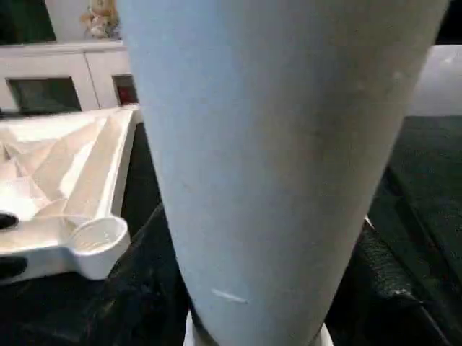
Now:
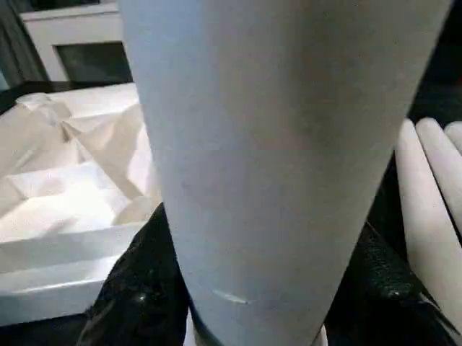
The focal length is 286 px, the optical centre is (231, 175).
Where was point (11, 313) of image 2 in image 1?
out of view
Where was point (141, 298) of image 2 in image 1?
on the gripper
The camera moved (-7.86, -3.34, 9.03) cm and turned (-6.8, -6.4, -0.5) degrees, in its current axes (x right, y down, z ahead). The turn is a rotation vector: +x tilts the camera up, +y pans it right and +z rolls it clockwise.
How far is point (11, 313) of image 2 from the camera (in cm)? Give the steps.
Same point in image 1: out of view, so can't triangulate
Depth by eye ≈ 19.8 cm
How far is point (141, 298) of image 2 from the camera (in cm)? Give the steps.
Same point in image 1: it moves with the camera, so can't triangulate
Depth by eye ≈ 6.2 cm
